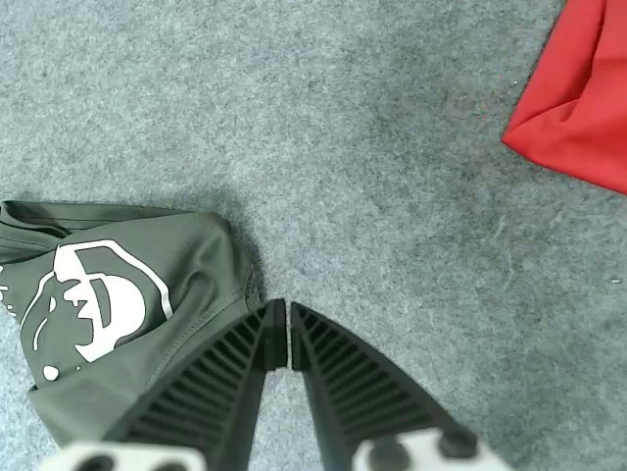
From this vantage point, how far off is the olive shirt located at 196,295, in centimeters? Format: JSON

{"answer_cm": 27.9}

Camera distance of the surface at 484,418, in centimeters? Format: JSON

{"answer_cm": 26.5}

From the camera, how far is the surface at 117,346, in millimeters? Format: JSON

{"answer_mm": 261}

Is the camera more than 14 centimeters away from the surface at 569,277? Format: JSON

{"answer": true}

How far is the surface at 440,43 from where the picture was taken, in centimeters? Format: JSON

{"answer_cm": 26.9}

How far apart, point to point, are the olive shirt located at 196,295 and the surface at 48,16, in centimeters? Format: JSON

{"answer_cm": 22.8}

